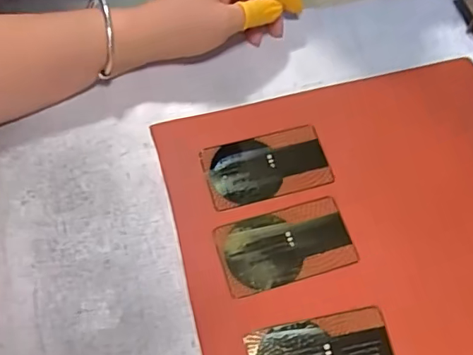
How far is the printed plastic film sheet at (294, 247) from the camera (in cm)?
32.5
